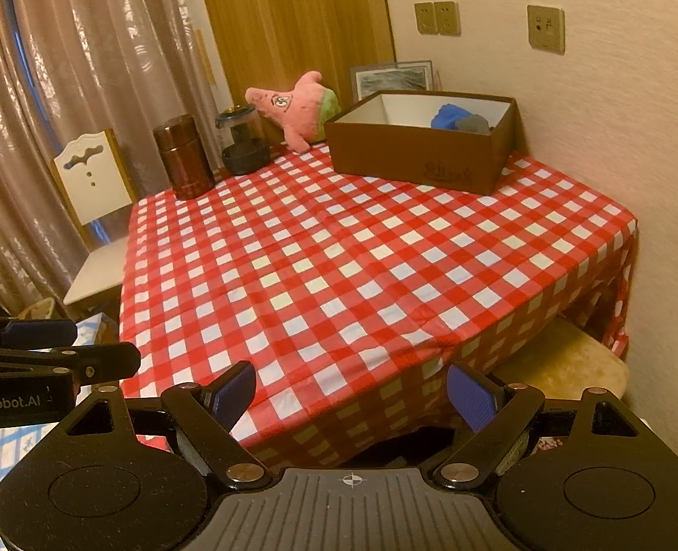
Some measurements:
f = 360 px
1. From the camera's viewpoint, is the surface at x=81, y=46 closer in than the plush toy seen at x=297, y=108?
Nope.
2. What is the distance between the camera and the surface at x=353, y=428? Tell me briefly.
It's roughly 40.0 cm from the lens.
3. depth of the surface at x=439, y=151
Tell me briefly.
It's roughly 58.8 cm from the lens.
